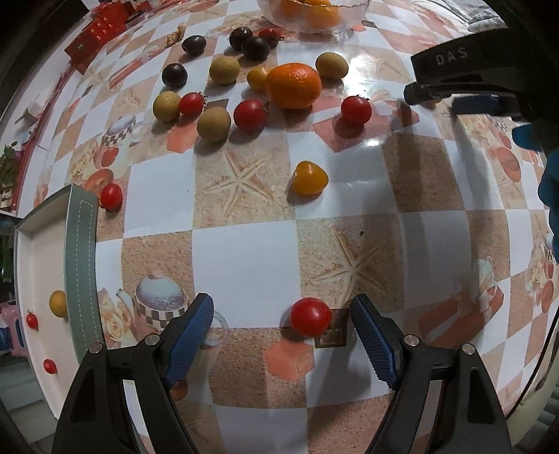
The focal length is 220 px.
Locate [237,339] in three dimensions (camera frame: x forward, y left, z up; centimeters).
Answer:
(12.0, 2.7, -6.2)

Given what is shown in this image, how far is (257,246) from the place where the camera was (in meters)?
0.127

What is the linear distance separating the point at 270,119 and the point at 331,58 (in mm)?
73

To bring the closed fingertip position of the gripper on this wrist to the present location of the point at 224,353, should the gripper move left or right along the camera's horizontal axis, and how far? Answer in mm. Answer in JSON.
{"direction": "left", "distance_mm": 36}

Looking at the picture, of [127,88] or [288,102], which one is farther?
[127,88]

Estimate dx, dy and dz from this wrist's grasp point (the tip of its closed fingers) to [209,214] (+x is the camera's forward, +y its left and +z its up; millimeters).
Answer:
(1, 45, 50)

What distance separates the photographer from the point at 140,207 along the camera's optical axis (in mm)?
136

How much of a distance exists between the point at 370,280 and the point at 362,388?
75 mm

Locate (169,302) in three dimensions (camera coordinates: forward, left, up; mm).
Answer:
(126, 75, -43)

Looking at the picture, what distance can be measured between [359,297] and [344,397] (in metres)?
0.074

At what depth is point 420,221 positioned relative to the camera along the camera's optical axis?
121 millimetres

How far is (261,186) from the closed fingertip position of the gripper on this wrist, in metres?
0.068

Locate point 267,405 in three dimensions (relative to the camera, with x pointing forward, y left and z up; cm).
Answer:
(11.3, 0.9, -11.3)

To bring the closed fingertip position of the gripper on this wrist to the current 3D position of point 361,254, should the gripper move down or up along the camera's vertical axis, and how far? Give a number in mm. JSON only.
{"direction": "up", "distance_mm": 25}

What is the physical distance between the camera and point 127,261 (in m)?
0.131

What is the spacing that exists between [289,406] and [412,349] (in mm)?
96

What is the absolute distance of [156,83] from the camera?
0.515 feet

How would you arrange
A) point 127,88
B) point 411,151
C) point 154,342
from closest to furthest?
1. point 154,342
2. point 411,151
3. point 127,88

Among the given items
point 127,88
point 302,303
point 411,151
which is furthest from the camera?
point 127,88

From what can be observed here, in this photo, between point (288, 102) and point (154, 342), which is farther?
point (288, 102)

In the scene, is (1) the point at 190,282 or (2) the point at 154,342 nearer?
(2) the point at 154,342

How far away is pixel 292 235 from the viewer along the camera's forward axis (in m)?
0.126

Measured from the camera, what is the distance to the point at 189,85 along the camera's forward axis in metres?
0.151

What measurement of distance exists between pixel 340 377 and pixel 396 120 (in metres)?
0.189

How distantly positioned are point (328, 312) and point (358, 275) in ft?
0.100

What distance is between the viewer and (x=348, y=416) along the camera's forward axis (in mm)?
107

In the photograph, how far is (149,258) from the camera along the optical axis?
0.428ft
